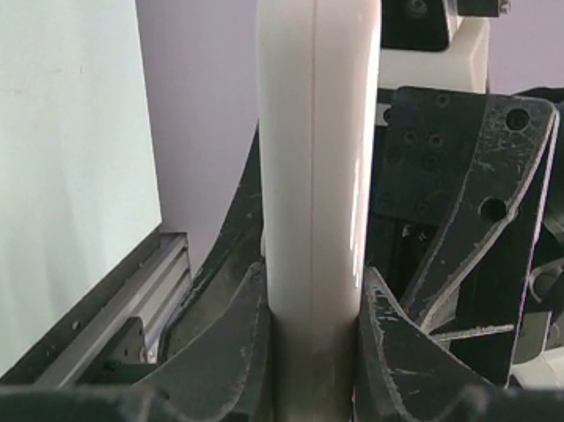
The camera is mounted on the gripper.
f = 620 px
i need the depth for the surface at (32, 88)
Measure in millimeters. About 427 millimeters.
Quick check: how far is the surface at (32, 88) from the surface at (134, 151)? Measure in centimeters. About 20.0 centimeters.
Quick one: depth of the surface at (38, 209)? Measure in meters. About 0.435 meters.
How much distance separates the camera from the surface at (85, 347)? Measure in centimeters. About 48.9 centimeters.
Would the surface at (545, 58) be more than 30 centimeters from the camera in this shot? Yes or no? Yes.
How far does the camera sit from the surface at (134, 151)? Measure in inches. About 24.6 inches.
